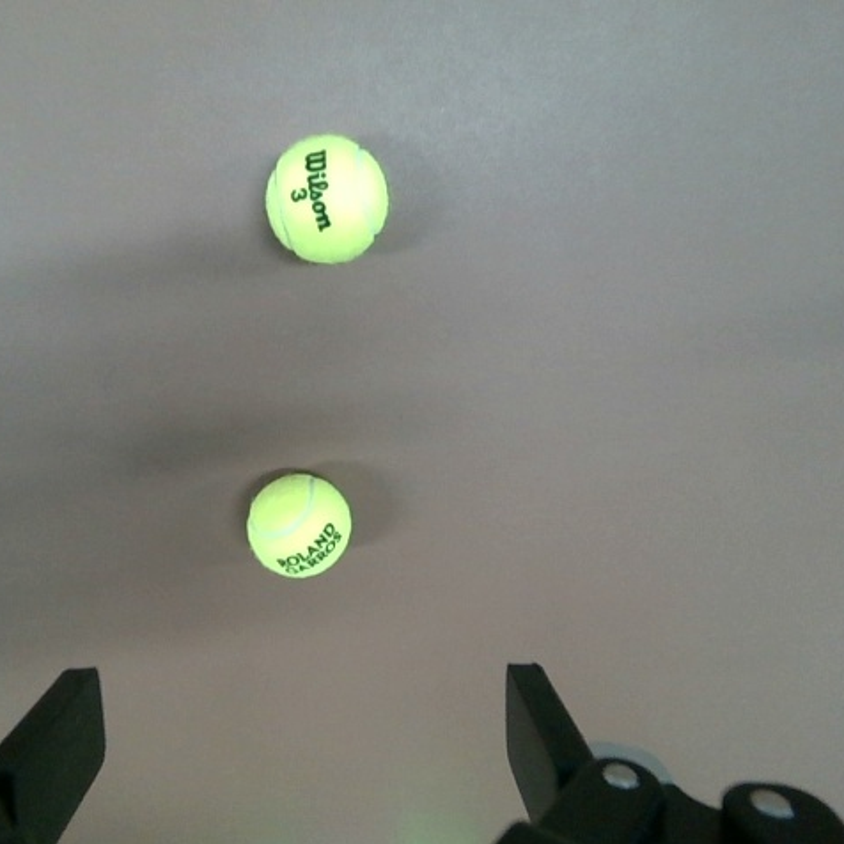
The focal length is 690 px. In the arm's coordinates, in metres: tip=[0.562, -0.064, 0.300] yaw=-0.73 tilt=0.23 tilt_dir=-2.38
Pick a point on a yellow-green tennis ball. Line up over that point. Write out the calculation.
Yellow-green tennis ball: pixel (328, 194)
Going straight down, the gripper lands at: (335, 363)
Error right in the image ≈ 0.000 m
Error up in the image ≈ 0.106 m
Image right, in the arm's axes = (cos(yaw), sin(yaw)) = (cos(-0.73), sin(-0.73)) = (0.745, -0.667)
Image up, in the arm's axes = (-sin(yaw), cos(yaw)) = (0.667, 0.745)
Move = error right × image right + error up × image up = 0.000 × (0.745, -0.667) + 0.106 × (0.667, 0.745) = (0.071, 0.079) m
Goal = tip + move = (0.562, -0.064) + (0.071, 0.079) = (0.633, 0.015) m
Distance to move = √(0.071² + 0.079²) = 0.106 m
Already lined up (within 0.02 m)? 0.106 ≥ 0.02, so no
